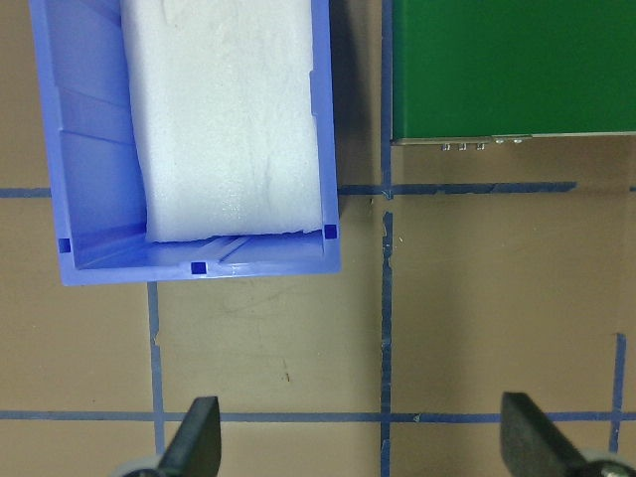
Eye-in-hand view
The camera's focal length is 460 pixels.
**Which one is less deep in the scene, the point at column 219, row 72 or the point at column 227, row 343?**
the point at column 219, row 72

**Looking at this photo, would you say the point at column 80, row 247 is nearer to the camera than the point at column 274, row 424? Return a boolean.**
true

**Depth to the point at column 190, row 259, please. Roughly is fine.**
roughly 33 centimeters

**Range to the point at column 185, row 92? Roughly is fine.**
roughly 41 centimeters

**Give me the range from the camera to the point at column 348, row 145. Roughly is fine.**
roughly 45 centimeters

